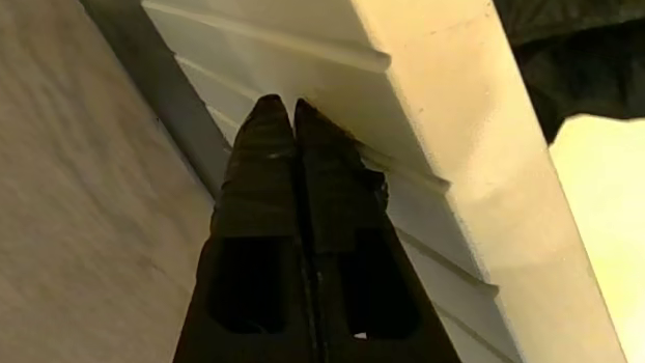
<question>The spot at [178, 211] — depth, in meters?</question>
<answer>around 0.534 m</answer>
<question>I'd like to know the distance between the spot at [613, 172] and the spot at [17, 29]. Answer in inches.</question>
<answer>around 14.8 in</answer>
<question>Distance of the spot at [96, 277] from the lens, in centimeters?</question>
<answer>around 51.5 cm</answer>
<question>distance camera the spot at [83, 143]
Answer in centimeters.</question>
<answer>around 48.2 cm</answer>
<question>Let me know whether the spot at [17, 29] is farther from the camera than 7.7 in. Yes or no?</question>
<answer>yes</answer>
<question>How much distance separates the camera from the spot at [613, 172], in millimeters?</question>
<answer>around 320 mm</answer>
